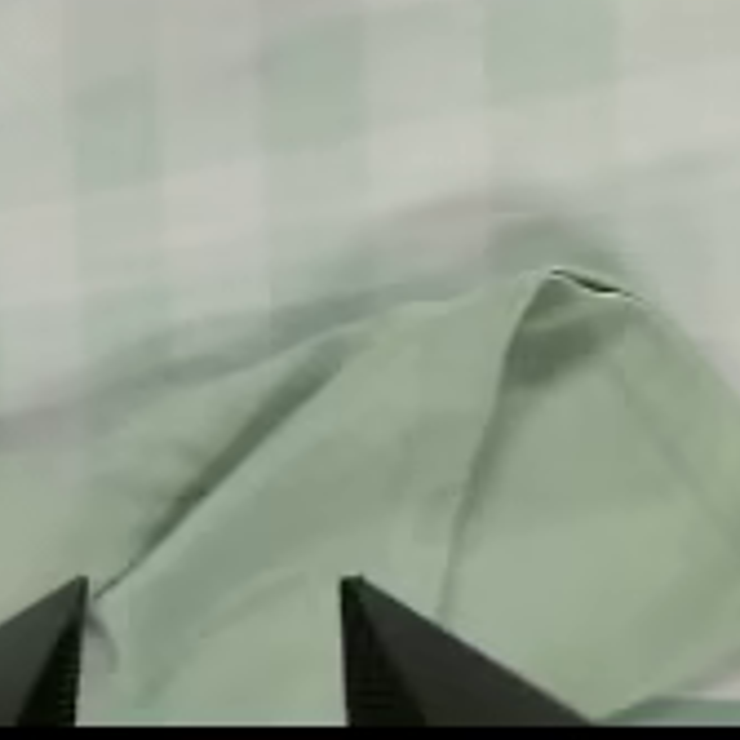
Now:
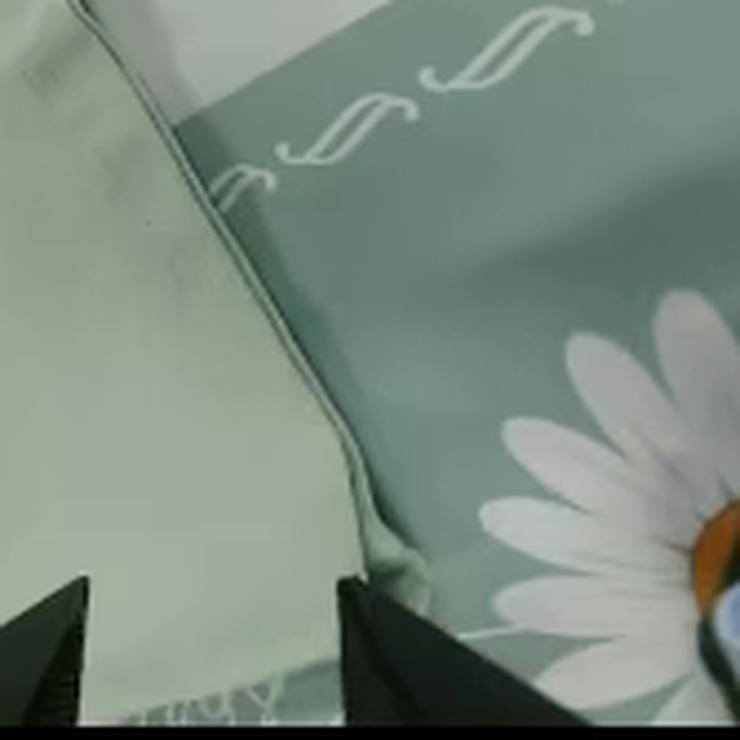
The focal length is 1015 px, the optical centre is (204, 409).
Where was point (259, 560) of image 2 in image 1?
out of view
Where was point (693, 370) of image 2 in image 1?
out of view
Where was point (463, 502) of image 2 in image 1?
out of view
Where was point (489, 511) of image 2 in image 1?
out of view
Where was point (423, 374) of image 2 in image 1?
out of view
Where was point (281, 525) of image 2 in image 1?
out of view
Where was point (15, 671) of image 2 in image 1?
on the gripper
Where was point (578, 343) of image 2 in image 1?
out of view
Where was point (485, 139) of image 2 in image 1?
out of view
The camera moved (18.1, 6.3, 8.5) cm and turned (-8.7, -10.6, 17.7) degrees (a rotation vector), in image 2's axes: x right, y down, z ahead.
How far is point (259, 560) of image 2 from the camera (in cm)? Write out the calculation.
In image 1: out of view, so can't triangulate
Estimated depth ≈ 25.8 cm
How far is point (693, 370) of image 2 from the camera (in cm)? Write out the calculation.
In image 1: out of view, so can't triangulate
Estimated depth ≈ 19.1 cm
